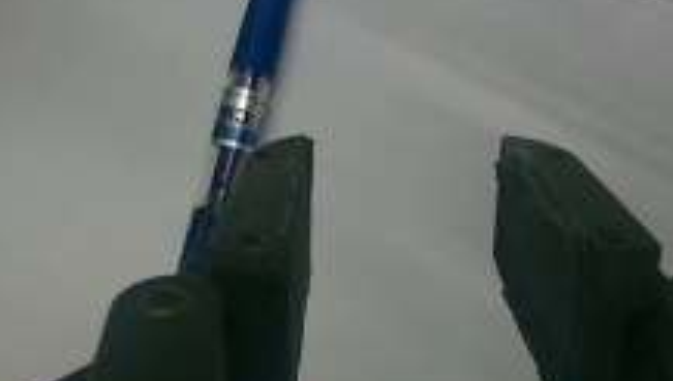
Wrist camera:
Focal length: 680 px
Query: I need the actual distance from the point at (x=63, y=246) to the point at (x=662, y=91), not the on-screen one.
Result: roughly 158 millimeters
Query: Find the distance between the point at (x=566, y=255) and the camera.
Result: roughly 73 millimeters
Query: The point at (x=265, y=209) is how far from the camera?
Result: roughly 86 millimeters
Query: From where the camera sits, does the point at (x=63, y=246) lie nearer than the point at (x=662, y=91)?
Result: no
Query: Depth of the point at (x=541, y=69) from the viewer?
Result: roughly 160 millimeters
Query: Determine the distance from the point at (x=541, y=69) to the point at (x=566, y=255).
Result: roughly 97 millimeters
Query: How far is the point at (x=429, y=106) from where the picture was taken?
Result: roughly 166 millimeters
